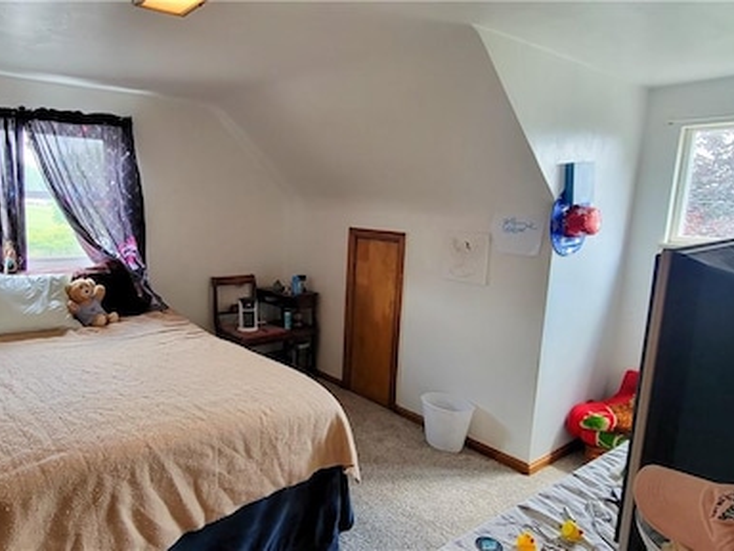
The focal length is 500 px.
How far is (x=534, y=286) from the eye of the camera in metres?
2.77

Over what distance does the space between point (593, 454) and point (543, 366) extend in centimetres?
65

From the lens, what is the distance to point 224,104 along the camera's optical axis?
11.2 feet

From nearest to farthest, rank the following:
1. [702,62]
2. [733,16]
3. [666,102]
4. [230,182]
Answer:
[733,16], [702,62], [666,102], [230,182]

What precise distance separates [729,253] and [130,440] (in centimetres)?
156

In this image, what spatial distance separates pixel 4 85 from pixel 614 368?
4104 mm

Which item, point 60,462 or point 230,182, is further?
point 230,182

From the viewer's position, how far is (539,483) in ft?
9.13

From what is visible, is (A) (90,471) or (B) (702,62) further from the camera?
(B) (702,62)

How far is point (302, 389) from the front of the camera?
202 centimetres

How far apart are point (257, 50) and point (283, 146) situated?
4.08 ft

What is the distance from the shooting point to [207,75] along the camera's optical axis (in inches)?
108

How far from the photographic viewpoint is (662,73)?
2.78 metres

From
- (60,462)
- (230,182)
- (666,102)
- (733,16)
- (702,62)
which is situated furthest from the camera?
(230,182)

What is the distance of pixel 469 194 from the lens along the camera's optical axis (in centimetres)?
290

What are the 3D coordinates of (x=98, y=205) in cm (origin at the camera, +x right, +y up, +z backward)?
(-175, 45, -301)

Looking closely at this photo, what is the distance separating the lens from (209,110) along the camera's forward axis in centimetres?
355

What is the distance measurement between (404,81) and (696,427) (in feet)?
6.63

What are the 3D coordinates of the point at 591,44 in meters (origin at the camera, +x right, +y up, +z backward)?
(0.93, 0.98, -2.29)

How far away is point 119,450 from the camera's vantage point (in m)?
1.45

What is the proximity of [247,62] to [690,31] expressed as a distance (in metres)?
1.88

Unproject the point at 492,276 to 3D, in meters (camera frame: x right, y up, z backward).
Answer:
(0.67, 0.00, -2.93)

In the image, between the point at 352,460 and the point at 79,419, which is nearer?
the point at 79,419
